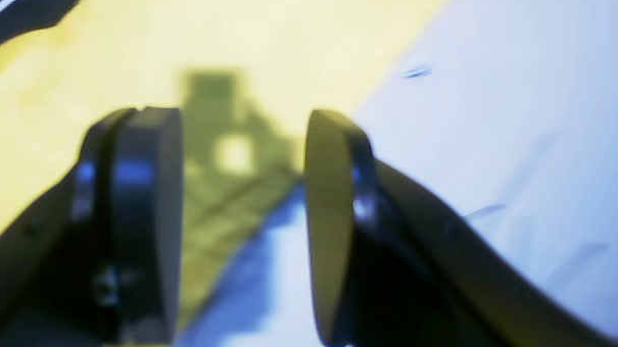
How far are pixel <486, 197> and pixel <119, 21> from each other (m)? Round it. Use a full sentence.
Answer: The real-world distance between pixel <486, 197> and pixel <119, 21> is approximately 0.35m.
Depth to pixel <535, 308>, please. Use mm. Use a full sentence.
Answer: Seen from the camera, pixel <535, 308> lies at a depth of 71mm.
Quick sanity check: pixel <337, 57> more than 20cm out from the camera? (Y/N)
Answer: Y
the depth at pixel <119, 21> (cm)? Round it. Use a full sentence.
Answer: From where the picture was taken, pixel <119, 21> is about 33cm away.
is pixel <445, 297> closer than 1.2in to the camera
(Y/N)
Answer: N
